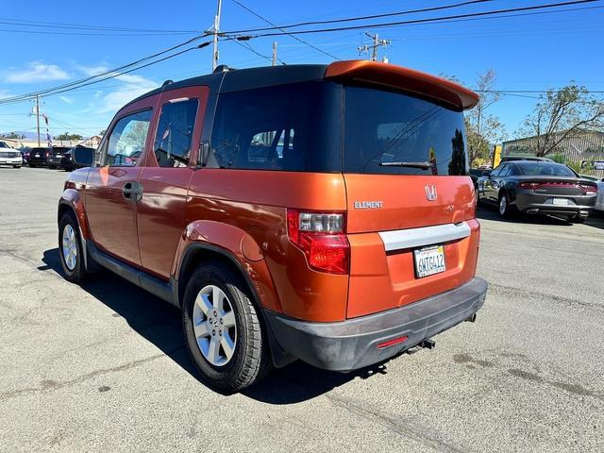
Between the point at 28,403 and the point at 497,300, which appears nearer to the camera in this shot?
the point at 28,403

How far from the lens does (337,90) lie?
2.47 m

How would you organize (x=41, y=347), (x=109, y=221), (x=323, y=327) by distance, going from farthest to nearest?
(x=109, y=221) → (x=41, y=347) → (x=323, y=327)

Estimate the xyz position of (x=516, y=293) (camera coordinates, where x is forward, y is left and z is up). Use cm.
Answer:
(524, -249, -77)

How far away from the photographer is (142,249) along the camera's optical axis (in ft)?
12.3

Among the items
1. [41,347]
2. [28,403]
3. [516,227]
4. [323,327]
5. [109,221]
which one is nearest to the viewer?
[323,327]

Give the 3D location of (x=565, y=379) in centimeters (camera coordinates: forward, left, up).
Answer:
(320, -187, -109)

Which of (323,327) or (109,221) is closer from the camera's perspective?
(323,327)

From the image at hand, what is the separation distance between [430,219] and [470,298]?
2.23 feet

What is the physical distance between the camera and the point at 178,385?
9.89 feet

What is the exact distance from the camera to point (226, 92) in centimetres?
306

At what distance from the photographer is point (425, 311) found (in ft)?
9.03

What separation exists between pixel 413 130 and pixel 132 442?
2458 mm

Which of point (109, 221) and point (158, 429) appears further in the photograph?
point (109, 221)

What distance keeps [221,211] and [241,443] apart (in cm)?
132

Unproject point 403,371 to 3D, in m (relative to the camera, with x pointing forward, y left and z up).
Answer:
(3.28, -0.74, -1.05)

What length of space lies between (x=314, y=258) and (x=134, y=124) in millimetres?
2722

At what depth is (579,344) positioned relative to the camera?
381cm

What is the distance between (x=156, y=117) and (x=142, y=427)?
7.93ft

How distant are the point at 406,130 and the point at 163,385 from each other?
7.54ft

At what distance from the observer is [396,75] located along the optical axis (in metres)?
2.67

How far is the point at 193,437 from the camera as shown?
247cm

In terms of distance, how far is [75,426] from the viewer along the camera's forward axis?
2547mm
